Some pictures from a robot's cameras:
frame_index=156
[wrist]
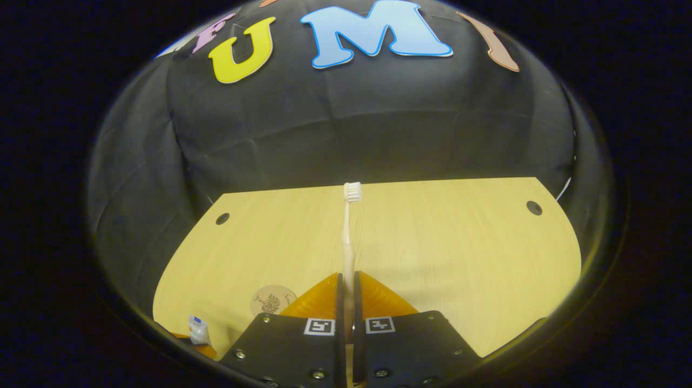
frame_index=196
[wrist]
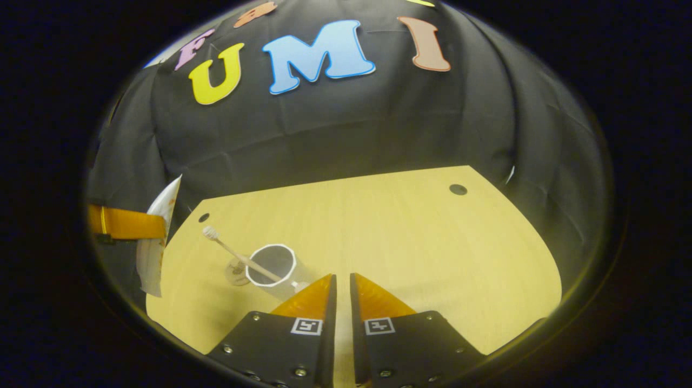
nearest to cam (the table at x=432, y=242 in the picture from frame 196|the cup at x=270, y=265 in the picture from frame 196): cup
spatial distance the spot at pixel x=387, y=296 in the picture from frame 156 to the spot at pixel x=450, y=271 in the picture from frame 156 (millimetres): 182
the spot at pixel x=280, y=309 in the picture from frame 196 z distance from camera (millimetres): 84
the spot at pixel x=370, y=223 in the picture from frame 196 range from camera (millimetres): 382
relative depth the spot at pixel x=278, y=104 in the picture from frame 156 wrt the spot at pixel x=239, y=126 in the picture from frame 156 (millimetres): -63
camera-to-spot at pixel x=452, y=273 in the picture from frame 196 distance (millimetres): 233
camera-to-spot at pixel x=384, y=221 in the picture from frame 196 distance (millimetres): 380
